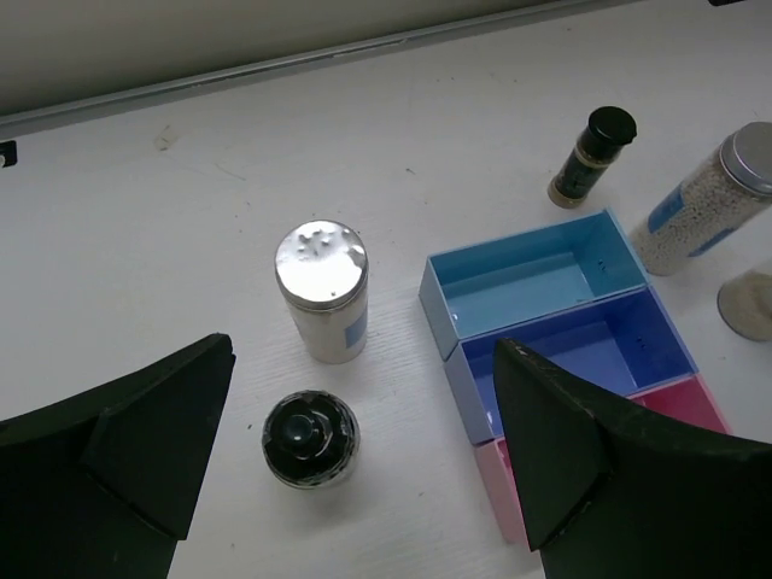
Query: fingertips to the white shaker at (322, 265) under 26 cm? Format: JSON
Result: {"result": true}
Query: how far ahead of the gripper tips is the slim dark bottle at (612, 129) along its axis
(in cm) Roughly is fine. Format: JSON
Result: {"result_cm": 28}
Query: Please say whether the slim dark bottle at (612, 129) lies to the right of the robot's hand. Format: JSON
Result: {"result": true}
